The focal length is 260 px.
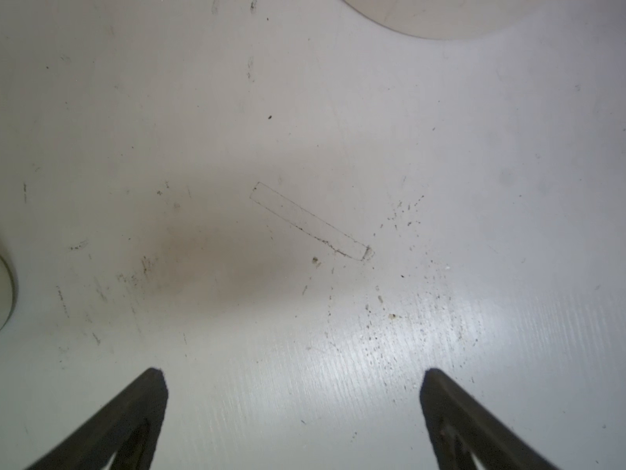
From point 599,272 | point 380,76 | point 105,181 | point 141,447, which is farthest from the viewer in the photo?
point 599,272

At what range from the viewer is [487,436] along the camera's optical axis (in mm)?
68

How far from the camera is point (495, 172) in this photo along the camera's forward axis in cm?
18.7

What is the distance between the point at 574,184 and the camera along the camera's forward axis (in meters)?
0.194

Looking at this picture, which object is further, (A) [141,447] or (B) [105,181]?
(B) [105,181]

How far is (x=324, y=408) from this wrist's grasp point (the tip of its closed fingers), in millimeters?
98

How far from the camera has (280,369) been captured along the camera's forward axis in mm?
170

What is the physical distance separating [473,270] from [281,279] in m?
0.130

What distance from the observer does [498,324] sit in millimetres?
188

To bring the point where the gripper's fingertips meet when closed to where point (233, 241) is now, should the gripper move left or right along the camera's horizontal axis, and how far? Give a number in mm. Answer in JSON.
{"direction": "left", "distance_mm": 45}

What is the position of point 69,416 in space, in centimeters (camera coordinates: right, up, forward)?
(-15.3, -10.6, 15.3)

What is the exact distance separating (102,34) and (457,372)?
0.308 metres

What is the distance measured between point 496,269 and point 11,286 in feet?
1.018

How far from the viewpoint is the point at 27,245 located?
150 mm

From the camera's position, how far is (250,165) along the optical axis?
16.7 centimetres

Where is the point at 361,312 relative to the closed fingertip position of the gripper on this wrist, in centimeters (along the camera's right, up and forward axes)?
(3.8, 0.2, 8.1)

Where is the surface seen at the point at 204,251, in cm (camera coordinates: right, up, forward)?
(-7.0, -1.0, 16.3)

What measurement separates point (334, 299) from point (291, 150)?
0.095 metres

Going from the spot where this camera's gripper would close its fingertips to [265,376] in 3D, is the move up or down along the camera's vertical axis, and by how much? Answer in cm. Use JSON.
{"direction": "down", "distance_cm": 3.6}

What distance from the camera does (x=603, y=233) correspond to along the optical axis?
0.646 ft

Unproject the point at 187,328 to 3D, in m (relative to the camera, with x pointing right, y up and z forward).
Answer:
(-0.081, -0.056, 0.162)

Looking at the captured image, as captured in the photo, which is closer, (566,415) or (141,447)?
(141,447)

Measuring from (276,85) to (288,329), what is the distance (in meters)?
0.148

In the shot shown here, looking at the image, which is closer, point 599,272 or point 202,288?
point 202,288

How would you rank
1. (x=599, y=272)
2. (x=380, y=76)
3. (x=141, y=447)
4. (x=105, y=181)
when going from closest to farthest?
(x=141, y=447) → (x=105, y=181) → (x=380, y=76) → (x=599, y=272)

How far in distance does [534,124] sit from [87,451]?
0.269 m

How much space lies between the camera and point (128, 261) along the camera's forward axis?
15.7 centimetres
